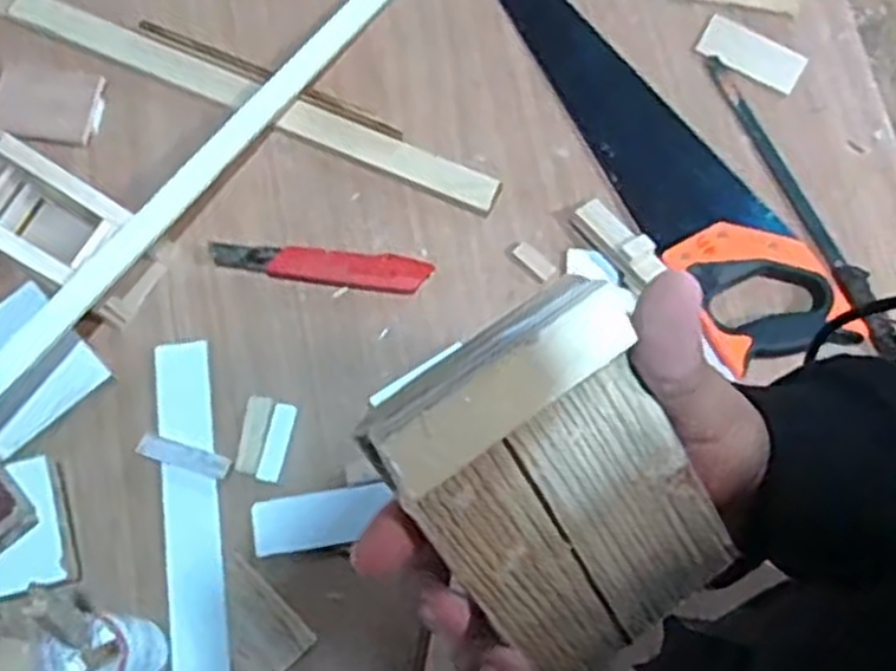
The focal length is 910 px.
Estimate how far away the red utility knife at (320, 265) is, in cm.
76.5
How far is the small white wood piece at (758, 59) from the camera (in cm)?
82.5
